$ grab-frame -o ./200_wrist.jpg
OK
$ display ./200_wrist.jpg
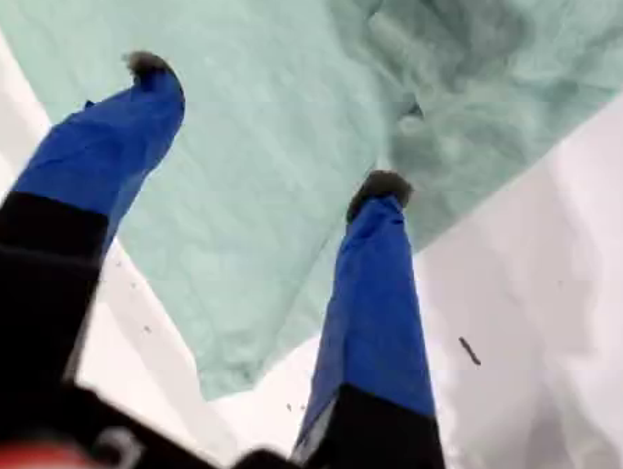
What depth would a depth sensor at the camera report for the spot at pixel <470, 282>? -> Around 11.9 inches
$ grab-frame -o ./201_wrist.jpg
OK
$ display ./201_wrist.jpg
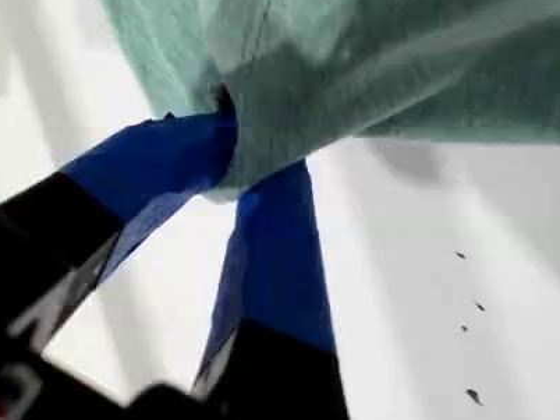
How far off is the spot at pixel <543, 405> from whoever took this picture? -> Around 7.1 inches
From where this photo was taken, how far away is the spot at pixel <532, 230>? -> Around 6.4 inches
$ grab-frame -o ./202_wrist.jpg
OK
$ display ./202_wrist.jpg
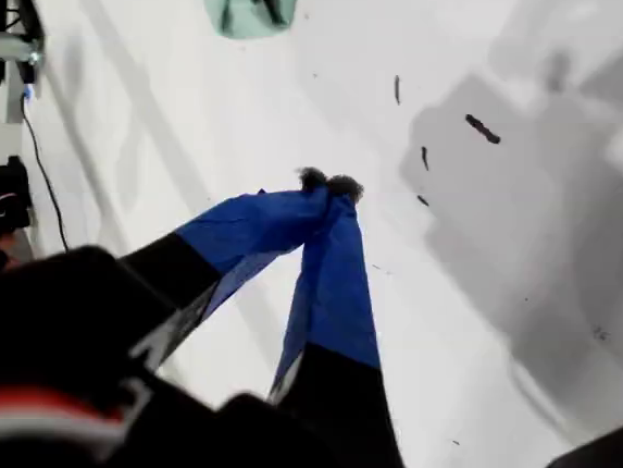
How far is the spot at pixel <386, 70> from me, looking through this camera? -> Around 8.2 inches
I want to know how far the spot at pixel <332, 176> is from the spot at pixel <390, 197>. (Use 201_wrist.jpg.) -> Around 0.7 inches
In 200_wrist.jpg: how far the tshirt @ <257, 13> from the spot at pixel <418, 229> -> Around 4.5 inches
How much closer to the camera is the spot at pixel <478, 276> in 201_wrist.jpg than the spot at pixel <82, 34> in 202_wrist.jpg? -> 10.7 inches
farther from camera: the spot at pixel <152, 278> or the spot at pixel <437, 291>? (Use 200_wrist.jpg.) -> The spot at pixel <152, 278>
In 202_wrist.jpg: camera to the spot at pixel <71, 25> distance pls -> Around 18.2 inches
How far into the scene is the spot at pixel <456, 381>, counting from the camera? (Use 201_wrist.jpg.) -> Around 7.7 inches
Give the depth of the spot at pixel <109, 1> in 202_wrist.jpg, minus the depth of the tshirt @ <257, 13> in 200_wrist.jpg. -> 4.4 inches
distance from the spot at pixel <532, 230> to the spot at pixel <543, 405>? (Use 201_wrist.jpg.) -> Around 1.9 inches
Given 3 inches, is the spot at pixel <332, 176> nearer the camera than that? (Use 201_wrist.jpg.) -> No
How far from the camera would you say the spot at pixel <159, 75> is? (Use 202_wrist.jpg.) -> Around 14.1 inches
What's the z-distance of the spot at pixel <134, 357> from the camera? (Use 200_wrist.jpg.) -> Around 16.4 inches
